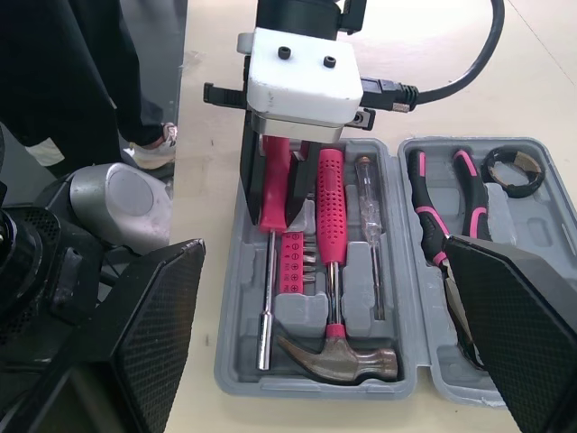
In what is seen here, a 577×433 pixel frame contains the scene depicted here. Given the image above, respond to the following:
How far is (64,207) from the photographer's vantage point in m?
0.367

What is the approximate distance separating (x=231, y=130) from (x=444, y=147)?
187mm

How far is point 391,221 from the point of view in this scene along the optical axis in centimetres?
25.2

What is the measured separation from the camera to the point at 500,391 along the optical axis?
75mm

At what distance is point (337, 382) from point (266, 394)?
0.135 feet

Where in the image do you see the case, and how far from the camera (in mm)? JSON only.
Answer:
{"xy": [226, 307], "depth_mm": 230}

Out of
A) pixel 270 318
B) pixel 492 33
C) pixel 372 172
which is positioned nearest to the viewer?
pixel 492 33

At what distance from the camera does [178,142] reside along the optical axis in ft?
1.082

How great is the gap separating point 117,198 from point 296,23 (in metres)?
0.283

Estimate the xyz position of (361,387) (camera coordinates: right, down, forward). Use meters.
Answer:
(0.042, 0.094, 0.200)

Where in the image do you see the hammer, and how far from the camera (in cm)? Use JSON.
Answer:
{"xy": [339, 361], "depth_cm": 20.9}

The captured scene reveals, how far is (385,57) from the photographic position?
38.0 centimetres

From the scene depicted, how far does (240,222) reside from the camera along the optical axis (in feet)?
0.852

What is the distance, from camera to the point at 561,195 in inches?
10.24

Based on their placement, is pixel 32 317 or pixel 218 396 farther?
pixel 32 317

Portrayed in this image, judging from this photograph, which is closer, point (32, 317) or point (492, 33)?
point (492, 33)

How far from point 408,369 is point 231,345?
10.5 centimetres

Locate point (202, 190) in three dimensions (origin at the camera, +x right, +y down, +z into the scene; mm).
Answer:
(-70, -23, 297)

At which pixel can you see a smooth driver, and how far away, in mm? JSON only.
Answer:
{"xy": [275, 194], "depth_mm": 241}

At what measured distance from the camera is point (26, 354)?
270 mm
